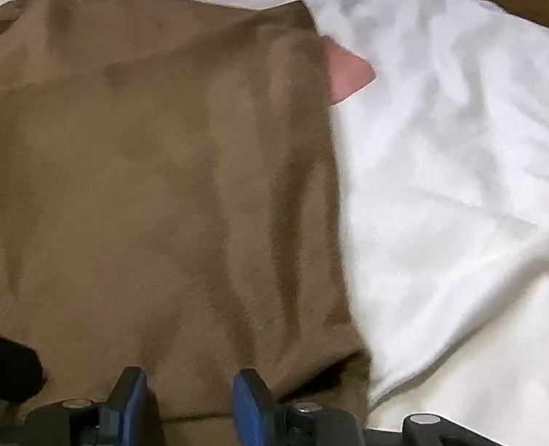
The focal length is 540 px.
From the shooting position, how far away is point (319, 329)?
0.174 m

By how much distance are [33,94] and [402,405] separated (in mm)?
232

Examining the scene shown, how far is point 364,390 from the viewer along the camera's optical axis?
0.164 meters

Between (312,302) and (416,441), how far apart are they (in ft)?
0.330

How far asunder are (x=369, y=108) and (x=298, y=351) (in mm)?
143

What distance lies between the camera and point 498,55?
28.4 centimetres

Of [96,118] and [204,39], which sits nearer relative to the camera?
[96,118]

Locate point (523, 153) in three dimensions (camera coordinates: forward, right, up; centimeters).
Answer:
(24.3, 12.2, 3.5)

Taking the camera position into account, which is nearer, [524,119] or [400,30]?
[524,119]

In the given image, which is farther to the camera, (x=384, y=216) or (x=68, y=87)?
(x=68, y=87)

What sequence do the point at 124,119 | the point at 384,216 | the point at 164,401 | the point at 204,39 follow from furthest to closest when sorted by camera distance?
the point at 204,39 → the point at 124,119 → the point at 384,216 → the point at 164,401

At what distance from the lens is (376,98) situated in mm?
270

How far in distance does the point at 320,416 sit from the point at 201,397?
0.076m

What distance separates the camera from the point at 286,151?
22.8 cm

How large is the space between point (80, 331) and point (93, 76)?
156mm

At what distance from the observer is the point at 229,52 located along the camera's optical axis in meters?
0.281

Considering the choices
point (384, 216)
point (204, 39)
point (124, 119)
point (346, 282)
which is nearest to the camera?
point (346, 282)

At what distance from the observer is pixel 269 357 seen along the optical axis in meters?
0.168

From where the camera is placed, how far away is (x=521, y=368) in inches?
6.78

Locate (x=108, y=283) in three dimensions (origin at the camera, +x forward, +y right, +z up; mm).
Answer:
(186, -59, -22)

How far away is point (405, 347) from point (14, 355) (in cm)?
12.7

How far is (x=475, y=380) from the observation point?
6.71 inches

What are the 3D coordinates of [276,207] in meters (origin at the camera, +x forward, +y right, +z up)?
(0.208, 0.001, 0.006)
